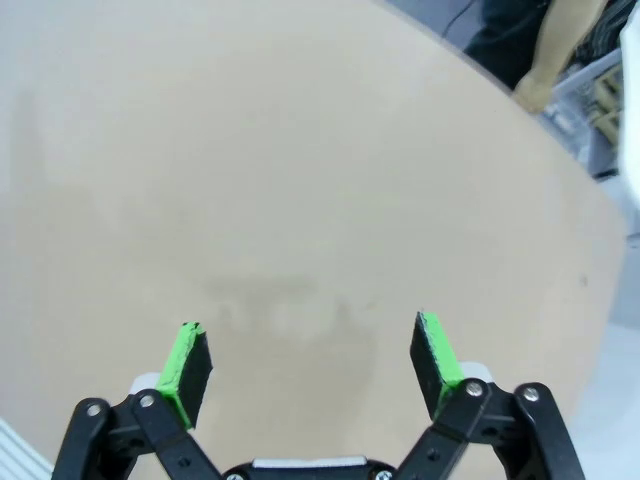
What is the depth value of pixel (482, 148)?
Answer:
35.4 centimeters.
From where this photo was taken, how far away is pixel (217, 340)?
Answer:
The depth is 27.8 centimeters.
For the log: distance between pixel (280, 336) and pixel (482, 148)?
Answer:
28.0 centimeters or so.
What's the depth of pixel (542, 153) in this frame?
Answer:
I'd say 37.5 centimeters.
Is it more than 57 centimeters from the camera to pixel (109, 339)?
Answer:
no
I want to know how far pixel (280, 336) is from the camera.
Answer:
28.9 centimeters, roughly.
